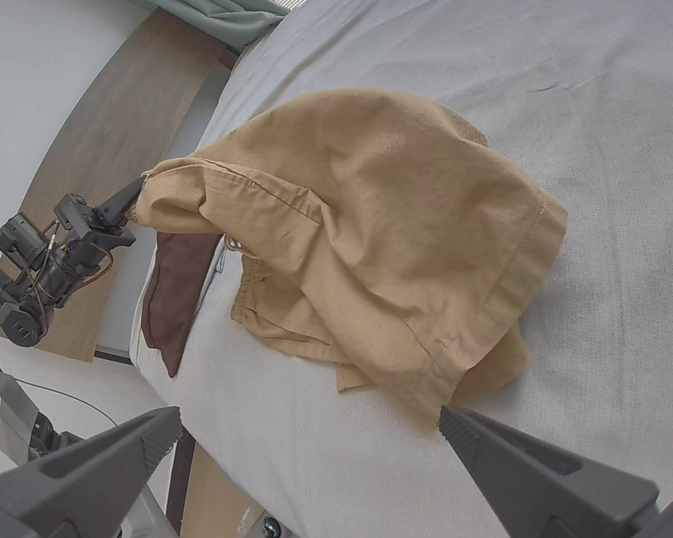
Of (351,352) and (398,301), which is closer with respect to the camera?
(398,301)

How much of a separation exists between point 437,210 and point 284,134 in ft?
0.591

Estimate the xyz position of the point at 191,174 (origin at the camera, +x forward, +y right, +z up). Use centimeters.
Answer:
(26.8, -15.4, 10.3)

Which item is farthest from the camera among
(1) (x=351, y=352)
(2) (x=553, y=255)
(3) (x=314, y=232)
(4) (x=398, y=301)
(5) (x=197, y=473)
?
(5) (x=197, y=473)

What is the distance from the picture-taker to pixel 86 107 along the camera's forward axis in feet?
2.216

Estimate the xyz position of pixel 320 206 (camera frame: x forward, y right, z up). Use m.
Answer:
(0.255, -0.015, 0.058)

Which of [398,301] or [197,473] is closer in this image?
[398,301]

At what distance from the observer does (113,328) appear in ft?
2.527

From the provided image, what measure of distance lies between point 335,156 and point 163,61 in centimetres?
123.2

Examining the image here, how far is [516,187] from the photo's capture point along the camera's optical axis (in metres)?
0.128

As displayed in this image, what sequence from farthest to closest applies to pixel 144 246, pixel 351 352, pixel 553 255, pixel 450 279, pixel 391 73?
pixel 144 246 → pixel 391 73 → pixel 351 352 → pixel 450 279 → pixel 553 255

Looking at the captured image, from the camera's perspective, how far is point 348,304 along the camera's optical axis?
224 mm

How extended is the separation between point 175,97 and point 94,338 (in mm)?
976

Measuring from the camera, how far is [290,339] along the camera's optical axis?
0.990 ft

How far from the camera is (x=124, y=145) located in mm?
787

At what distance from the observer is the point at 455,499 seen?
0.504 ft

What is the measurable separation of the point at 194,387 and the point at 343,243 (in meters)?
0.382

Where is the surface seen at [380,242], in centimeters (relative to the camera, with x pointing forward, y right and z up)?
(19.3, 3.0, 1.8)

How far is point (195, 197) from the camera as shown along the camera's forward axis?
10.64 inches

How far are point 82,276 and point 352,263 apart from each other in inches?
12.86

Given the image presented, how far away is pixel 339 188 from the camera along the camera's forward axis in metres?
0.228

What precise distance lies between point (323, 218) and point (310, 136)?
0.250 ft

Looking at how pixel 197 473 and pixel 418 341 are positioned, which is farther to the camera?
pixel 197 473
